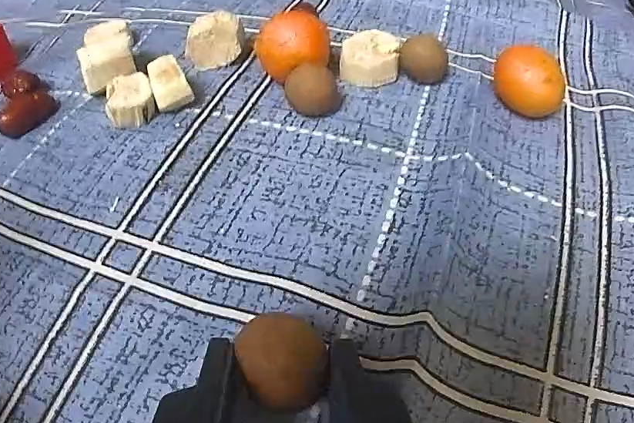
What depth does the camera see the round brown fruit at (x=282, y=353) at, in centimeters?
I'd estimate 10.8 cm.
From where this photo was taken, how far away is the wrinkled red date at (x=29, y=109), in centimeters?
About 20.1 cm.
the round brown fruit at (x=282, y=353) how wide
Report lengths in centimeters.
Just about 2.1 cm.
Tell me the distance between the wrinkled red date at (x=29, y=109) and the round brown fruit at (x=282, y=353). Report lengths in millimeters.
They're about 177 mm apart.
